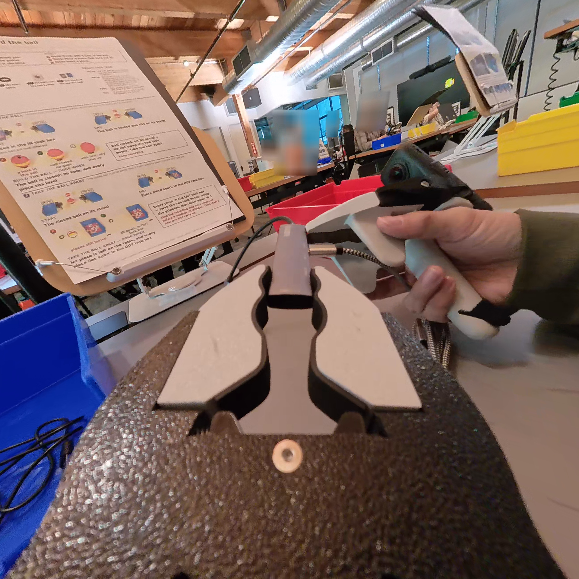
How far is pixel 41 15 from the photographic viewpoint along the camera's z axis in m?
3.20

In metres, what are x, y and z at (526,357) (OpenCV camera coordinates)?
(0.180, 0.052, 0.184)

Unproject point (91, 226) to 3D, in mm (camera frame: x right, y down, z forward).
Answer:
(-294, -94, 361)

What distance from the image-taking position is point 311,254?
181mm

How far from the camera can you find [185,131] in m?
0.47

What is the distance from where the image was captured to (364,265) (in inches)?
8.38

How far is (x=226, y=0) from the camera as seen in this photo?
3.63 meters

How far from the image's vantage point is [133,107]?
0.44 metres

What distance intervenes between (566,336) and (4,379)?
582 millimetres

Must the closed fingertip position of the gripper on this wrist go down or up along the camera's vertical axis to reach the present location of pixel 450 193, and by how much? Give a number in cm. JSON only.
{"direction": "up", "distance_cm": 6.3}

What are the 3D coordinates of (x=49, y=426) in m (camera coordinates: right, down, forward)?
(-0.255, 0.146, 0.257)

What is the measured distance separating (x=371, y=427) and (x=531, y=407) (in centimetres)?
16.5

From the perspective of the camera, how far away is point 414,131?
3155 millimetres

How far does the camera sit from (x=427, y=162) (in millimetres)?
239

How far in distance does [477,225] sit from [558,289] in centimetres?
6.8

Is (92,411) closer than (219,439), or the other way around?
(219,439)

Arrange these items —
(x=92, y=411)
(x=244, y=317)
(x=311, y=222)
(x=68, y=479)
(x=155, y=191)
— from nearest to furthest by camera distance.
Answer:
(x=68, y=479) < (x=244, y=317) < (x=311, y=222) < (x=92, y=411) < (x=155, y=191)

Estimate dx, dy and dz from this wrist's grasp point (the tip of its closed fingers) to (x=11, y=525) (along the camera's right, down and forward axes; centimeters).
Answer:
(-20.1, 18.2, 3.3)

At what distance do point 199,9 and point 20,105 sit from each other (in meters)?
4.93

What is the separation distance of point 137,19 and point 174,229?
5753 mm

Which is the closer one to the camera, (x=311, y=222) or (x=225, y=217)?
(x=311, y=222)

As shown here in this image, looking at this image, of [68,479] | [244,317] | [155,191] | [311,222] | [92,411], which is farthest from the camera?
[155,191]

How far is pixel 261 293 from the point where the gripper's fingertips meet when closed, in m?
0.04

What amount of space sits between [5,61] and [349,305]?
0.66 metres

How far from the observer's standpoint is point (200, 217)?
43.5 centimetres

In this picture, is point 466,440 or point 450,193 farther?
point 450,193

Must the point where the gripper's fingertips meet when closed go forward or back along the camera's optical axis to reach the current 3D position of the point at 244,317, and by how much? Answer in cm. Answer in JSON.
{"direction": "back", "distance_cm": 5.3}
